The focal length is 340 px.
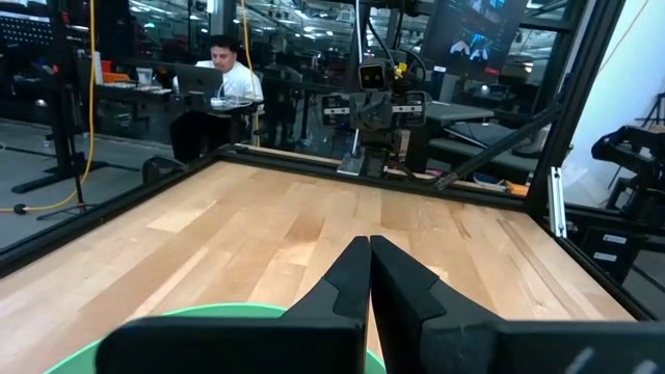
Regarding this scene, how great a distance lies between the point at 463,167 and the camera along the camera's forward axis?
0.75 metres

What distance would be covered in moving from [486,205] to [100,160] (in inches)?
129.12

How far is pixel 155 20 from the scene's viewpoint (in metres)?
3.22

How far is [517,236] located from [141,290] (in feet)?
2.00

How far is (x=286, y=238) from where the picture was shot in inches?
19.72

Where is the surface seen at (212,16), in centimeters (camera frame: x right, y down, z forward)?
(-119.2, -168.6, 322.9)

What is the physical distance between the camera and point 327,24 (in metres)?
3.31

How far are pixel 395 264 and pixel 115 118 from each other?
160.98 inches

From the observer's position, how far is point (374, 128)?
1.890ft

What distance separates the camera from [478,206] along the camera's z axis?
29.26 inches

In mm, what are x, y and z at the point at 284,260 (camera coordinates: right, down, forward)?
(-68, 93, 447)

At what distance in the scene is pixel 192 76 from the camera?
2197mm

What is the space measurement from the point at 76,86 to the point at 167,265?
218.1cm

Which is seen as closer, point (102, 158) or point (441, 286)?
point (441, 286)

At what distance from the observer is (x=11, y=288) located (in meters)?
0.34

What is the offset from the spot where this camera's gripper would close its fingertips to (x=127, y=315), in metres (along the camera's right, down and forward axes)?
(-0.212, 0.102, 0.213)

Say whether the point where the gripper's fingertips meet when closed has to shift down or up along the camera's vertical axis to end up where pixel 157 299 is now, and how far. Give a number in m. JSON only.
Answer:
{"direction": "down", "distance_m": 0.095}

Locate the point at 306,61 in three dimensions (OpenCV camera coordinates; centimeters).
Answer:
(-30.0, -130.0, 339.6)

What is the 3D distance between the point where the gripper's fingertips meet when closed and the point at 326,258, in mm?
363

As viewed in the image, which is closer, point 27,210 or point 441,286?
point 441,286

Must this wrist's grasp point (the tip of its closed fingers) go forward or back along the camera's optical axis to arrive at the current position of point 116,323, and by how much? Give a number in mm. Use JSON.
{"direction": "forward", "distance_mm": 203}

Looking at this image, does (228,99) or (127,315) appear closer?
(127,315)

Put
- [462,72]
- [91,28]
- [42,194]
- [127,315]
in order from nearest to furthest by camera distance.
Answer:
1. [127,315]
2. [462,72]
3. [91,28]
4. [42,194]

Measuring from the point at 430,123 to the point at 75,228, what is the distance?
952 millimetres

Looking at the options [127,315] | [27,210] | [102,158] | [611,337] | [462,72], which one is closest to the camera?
[611,337]

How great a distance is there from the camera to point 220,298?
14.22 inches

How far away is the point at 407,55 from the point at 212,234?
0.48m
